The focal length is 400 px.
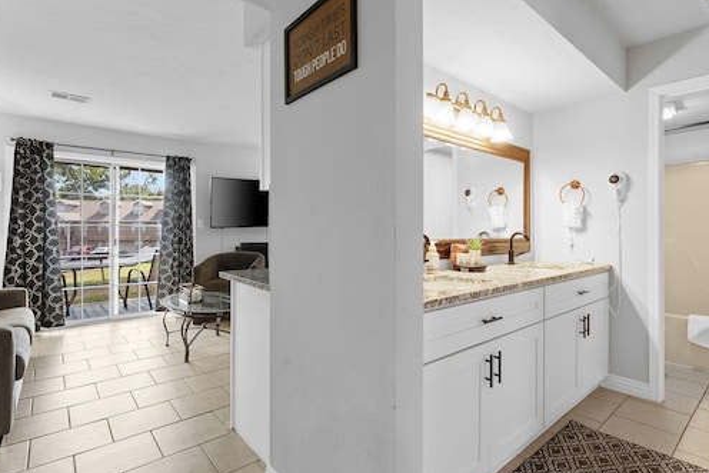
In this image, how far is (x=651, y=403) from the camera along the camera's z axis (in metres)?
2.47

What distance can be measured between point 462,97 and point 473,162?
45cm

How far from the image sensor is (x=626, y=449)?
1.96 metres

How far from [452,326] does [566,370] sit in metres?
1.20

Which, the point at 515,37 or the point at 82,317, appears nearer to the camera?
the point at 515,37

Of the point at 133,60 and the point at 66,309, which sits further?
the point at 66,309

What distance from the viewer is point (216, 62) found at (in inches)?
121

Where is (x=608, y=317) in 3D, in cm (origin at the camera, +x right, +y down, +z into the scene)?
(180, 57, 271)

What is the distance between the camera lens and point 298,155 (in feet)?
5.14

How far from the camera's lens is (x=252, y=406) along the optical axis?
213 cm

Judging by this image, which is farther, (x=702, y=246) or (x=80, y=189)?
(x=80, y=189)

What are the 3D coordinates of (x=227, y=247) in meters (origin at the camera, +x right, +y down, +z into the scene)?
(-1.90, 0.16, 6.15)

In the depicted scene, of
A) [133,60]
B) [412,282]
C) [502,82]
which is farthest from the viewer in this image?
[133,60]

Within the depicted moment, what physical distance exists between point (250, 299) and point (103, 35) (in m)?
2.04

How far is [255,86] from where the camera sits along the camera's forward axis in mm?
3581

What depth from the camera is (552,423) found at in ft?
6.93

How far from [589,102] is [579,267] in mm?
1267

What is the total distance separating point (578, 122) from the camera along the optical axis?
9.36 feet

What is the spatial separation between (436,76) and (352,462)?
6.80 feet

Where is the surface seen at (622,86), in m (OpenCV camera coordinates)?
(1.83, -1.03, 2.55)

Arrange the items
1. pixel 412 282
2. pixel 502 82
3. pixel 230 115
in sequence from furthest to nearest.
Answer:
pixel 230 115 → pixel 502 82 → pixel 412 282

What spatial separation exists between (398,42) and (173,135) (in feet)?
16.5

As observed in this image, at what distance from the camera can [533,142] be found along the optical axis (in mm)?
3127
